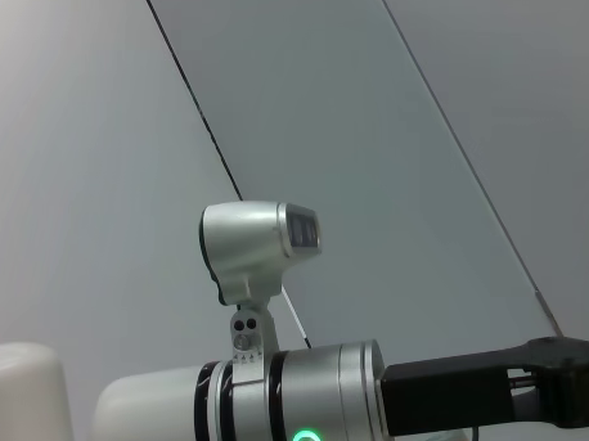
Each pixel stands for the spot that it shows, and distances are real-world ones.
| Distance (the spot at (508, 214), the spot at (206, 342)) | 17.1 in |
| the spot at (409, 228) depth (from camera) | 30.4 in |
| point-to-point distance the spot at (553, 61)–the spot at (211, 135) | 22.0 in |
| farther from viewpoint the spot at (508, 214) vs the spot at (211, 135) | The spot at (211, 135) |
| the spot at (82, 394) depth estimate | 34.4 in |
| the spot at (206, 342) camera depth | 37.3 in |
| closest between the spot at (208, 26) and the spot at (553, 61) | The spot at (553, 61) |
